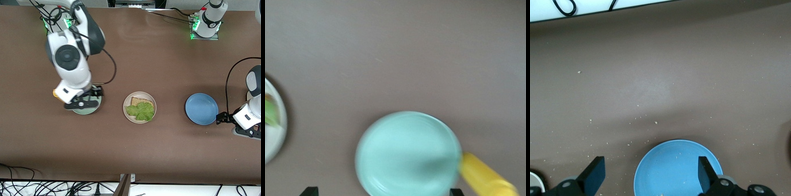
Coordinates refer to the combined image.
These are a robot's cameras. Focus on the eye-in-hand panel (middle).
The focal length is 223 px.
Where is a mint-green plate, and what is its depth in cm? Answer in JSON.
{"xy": [407, 161], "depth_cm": 45.1}
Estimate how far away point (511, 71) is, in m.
0.444
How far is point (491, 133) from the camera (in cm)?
46.2
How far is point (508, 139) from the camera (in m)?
0.468
